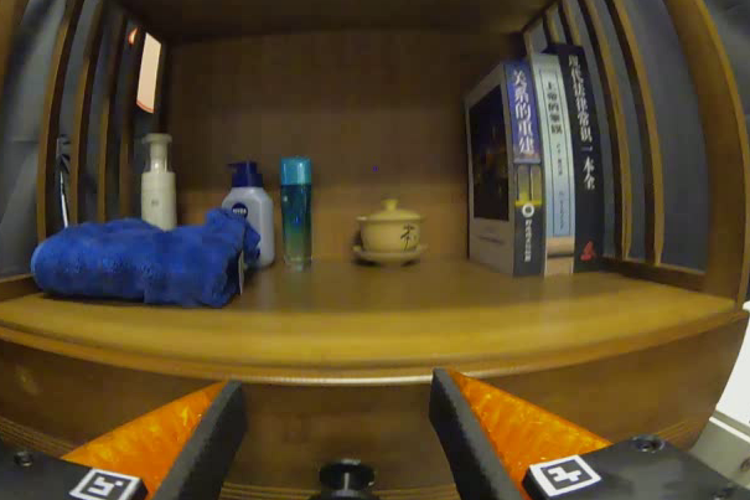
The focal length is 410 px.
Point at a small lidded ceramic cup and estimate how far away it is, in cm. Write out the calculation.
Pixel: (391, 231)
Endpoints: (355, 232), (420, 232)
Apparent span = 420 - 355 = 65 px
Physical span ~ 7.8 cm
Depth = focal length * physical span / apparent span = 410 * 7.8 / 65 = 49.2 cm
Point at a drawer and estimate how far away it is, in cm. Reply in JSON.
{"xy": [340, 450], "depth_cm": 16.2}
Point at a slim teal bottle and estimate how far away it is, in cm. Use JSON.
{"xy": [295, 211], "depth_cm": 47.9}
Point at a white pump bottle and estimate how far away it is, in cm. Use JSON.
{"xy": [159, 183], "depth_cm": 47.3}
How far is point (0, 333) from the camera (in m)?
0.18
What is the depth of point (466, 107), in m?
0.51
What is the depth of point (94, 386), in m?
0.17
